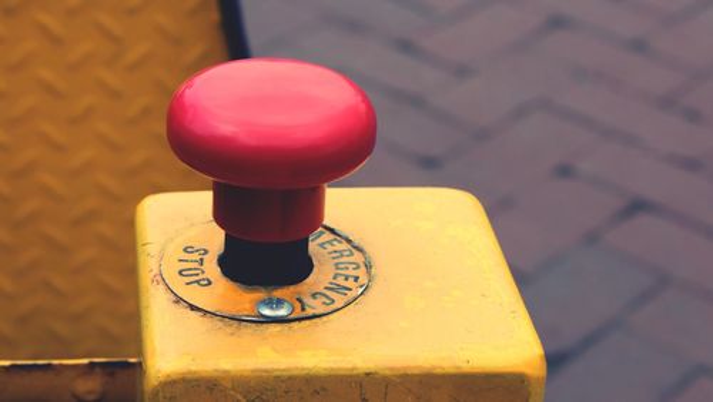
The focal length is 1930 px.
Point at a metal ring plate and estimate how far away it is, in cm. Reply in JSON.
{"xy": [243, 300], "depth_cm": 55.0}
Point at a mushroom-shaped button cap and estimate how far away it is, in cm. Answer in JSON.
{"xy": [271, 141], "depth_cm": 51.7}
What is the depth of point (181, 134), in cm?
52.7
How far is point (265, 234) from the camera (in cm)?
54.1
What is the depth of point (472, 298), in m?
0.560
